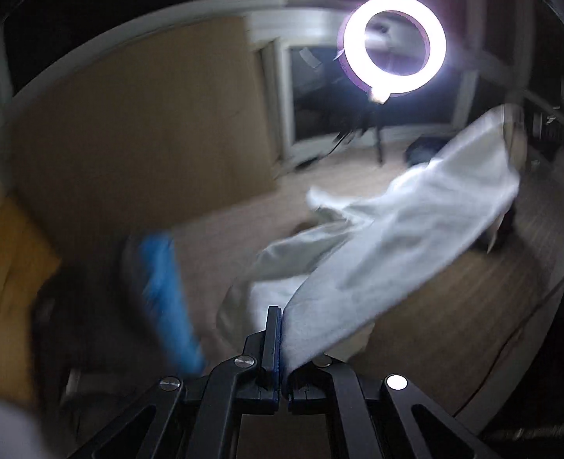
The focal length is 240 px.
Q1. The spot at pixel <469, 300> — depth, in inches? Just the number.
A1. 13.0

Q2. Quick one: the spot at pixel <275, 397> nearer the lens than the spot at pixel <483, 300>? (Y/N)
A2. Y

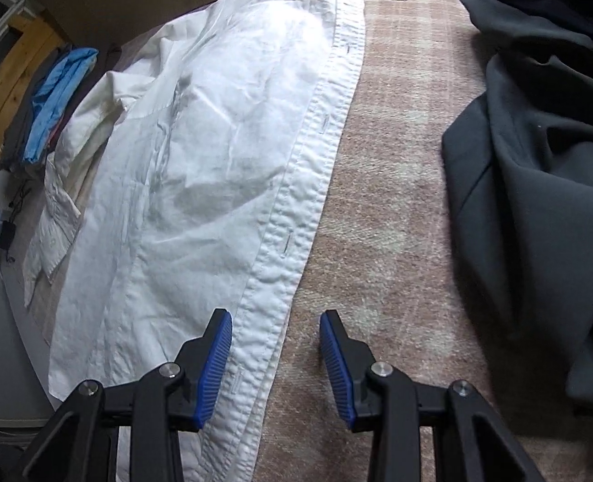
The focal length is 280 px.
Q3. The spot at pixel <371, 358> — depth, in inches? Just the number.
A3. 3.5

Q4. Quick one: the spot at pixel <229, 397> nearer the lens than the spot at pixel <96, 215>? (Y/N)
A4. Y

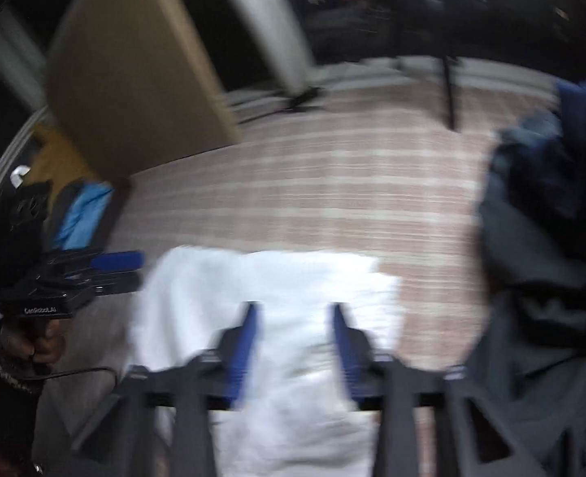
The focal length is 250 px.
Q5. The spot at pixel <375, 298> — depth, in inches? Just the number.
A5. 7.7

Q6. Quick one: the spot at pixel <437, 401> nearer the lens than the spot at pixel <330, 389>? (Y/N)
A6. Y

